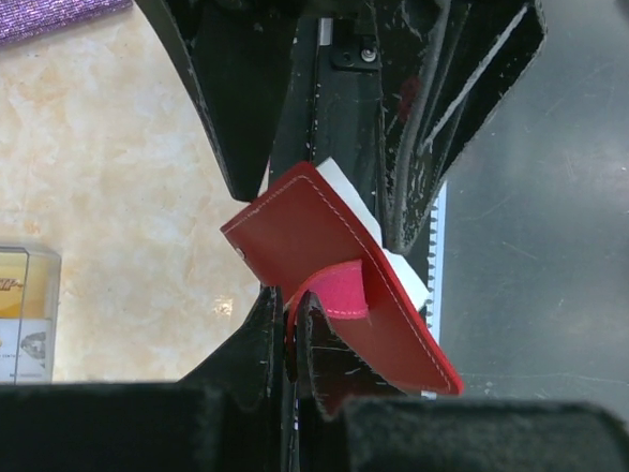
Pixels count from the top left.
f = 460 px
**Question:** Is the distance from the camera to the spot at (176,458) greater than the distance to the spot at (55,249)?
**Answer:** no

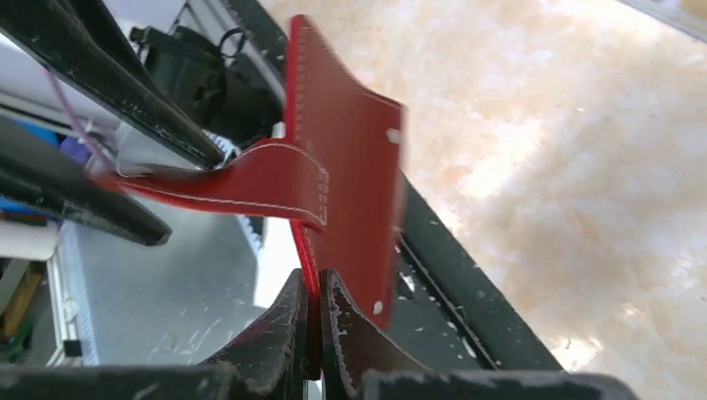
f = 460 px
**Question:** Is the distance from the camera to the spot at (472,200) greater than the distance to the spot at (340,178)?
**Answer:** yes

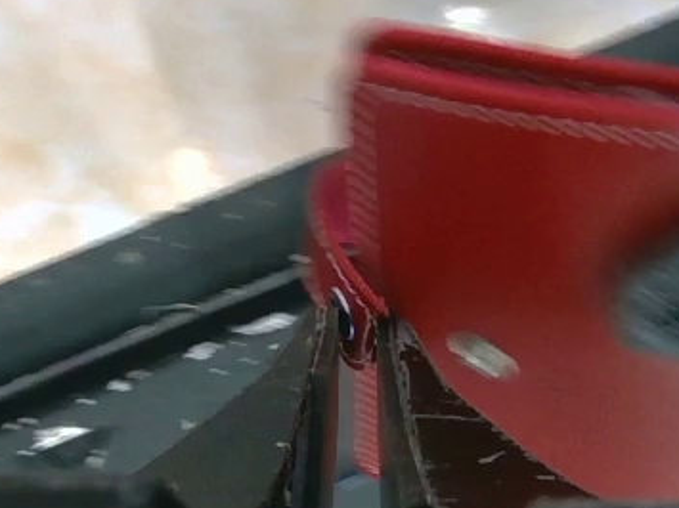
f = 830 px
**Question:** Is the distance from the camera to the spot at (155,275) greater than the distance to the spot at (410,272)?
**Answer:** yes

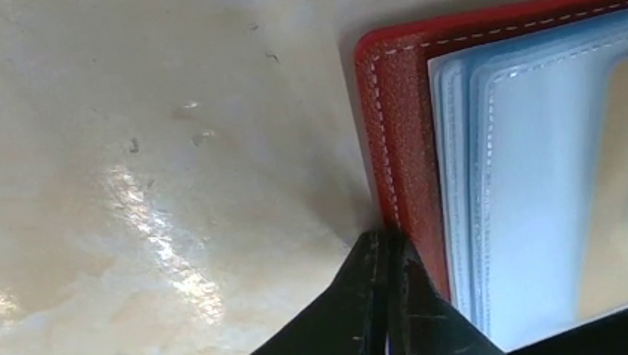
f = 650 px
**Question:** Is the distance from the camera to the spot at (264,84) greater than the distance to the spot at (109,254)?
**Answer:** no

